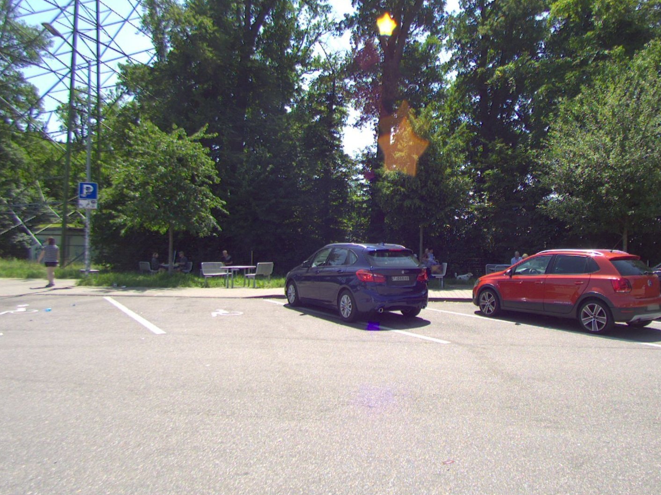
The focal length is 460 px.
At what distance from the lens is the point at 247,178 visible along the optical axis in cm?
2661

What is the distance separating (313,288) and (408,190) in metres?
8.62

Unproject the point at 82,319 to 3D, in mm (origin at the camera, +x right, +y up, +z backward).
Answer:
(-4914, -1387, -9673)

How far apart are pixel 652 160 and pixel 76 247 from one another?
1591 inches

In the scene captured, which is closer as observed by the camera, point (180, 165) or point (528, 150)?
point (180, 165)

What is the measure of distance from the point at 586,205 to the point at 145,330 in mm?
15770

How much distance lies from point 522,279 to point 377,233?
16285 mm

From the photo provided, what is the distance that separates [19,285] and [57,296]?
4327mm

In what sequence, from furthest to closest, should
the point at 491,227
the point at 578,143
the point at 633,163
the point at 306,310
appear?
the point at 491,227 → the point at 578,143 → the point at 633,163 → the point at 306,310

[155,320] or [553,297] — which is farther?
[155,320]

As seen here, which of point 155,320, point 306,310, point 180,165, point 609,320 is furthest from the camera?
point 180,165

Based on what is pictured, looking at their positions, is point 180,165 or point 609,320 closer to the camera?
point 609,320

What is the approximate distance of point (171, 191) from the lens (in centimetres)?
1890

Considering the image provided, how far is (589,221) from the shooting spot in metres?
17.8

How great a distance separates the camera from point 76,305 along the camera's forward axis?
39.4 feet

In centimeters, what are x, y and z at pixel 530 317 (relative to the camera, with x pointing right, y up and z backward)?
(422, -143, -947)

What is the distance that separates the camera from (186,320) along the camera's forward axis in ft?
31.5

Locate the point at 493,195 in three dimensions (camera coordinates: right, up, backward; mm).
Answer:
(9616, 2968, -26544)

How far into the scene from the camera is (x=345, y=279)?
9370 millimetres

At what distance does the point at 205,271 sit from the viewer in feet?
56.0

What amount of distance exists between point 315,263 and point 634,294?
653 cm

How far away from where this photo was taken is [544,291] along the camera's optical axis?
8.85 meters

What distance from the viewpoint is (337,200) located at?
91.5 ft
